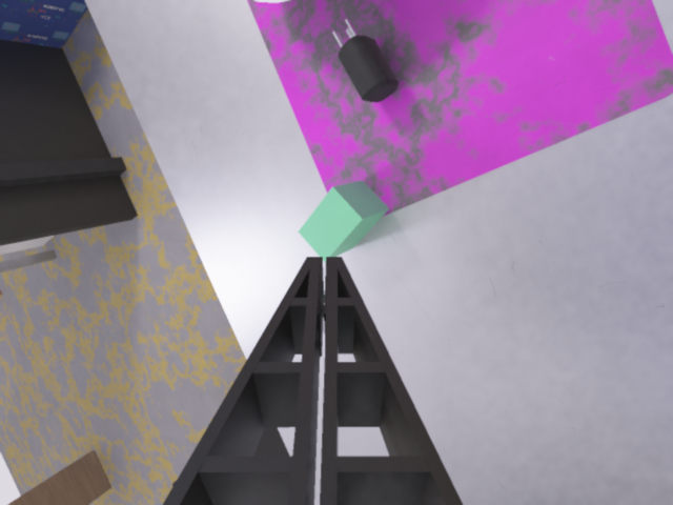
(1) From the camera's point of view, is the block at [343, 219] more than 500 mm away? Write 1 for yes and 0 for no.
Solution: 0
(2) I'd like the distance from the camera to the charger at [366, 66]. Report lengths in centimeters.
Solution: 29.6 cm.
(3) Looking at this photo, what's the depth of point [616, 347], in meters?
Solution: 0.290 m.
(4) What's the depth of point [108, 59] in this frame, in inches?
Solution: 61.0 in.
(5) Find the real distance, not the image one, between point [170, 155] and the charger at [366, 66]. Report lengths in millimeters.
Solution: 276 mm.
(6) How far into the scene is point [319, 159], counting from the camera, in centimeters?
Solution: 37.6 cm.
